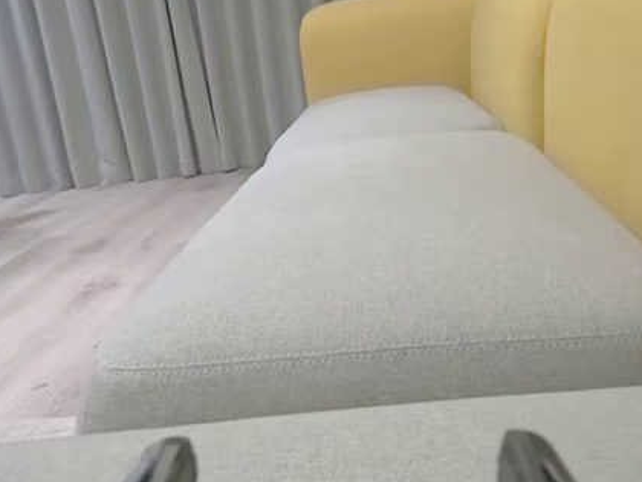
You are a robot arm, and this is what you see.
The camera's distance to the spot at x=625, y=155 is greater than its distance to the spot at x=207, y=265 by 15 centimeters.
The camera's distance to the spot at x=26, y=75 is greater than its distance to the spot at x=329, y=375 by 314 centimeters.
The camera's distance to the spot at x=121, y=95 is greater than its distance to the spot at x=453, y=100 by 146 centimeters.
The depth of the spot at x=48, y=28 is 369 centimeters.
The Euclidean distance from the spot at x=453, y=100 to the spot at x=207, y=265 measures 160 centimeters.
